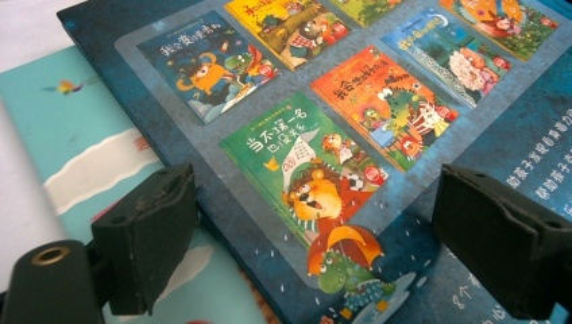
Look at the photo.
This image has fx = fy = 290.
<question>How far off is the cover at pixel (324, 135) from whoever took this picture?</question>
<answer>0.116 m</answer>
<question>how far away is the spot at pixel (300, 228) from the camera in this shot</question>
<answer>0.097 m</answer>
<question>Estimate, in the real 3D scene, the distance from the cover at pixel (324, 135) to the spot at pixel (167, 31).</question>
<answer>0.094 m</answer>
<question>I need to know if the spot at pixel (167, 31) is closer than 0.2 m to the camera. Answer yes or no.</question>
<answer>yes</answer>
<question>camera to the spot at pixel (493, 192) longer than camera to the spot at pixel (271, 26)? Answer yes or no.</question>
<answer>no</answer>
<question>Length of the straight line joining the spot at pixel (271, 26) and the spot at pixel (493, 192)?</question>
<answer>0.123 m</answer>
<question>The spot at pixel (456, 78) or the spot at pixel (547, 270): which one is nearer the camera?</question>
<answer>the spot at pixel (547, 270)</answer>
